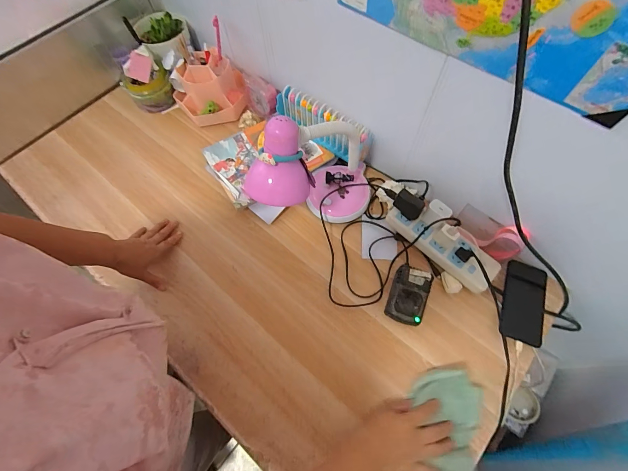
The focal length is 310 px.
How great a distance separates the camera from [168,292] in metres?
0.643

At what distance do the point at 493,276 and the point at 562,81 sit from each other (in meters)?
0.344

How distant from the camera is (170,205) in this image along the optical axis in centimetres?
72.3

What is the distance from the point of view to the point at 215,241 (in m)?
0.677

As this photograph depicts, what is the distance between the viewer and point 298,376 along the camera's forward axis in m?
0.562

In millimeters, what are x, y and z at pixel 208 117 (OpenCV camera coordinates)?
(-270, -304, 799)

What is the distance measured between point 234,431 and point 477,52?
0.678 metres

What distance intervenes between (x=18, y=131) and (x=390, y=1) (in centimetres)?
94.5

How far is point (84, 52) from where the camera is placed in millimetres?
848

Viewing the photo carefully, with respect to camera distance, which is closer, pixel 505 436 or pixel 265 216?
pixel 265 216

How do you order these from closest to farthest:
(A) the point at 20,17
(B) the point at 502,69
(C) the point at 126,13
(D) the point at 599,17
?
(D) the point at 599,17 → (B) the point at 502,69 → (A) the point at 20,17 → (C) the point at 126,13

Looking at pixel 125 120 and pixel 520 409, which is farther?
pixel 125 120

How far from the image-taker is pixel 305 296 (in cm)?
62.1

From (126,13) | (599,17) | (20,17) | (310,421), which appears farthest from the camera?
(126,13)

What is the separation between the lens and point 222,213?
70.9 centimetres

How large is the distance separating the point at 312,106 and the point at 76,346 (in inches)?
24.16

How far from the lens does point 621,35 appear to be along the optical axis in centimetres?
31.3

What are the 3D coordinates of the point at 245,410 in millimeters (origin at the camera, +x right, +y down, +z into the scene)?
(-119, 302, 537)

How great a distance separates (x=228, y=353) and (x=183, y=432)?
14.4 centimetres

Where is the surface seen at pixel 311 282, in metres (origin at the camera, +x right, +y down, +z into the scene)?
(-0.004, 0.096, 0.633)

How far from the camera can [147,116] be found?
84.7 cm

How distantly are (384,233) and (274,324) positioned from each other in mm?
294

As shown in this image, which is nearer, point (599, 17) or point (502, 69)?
point (599, 17)
